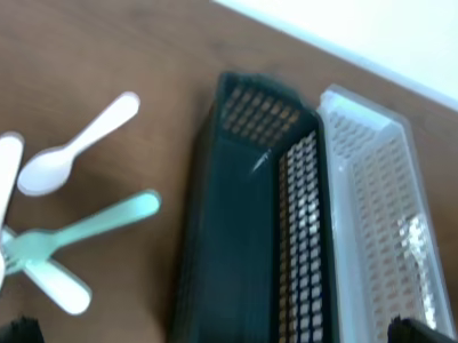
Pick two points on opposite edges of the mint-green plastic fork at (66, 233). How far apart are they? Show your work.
Real size ≈ 14.4 cm
Edges: (5, 257), (158, 197)
Apparent size = √((158 − 5)² + (257 − 197)²) = 164 px
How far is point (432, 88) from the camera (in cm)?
71.4
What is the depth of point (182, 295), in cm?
31.3
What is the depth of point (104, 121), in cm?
38.0
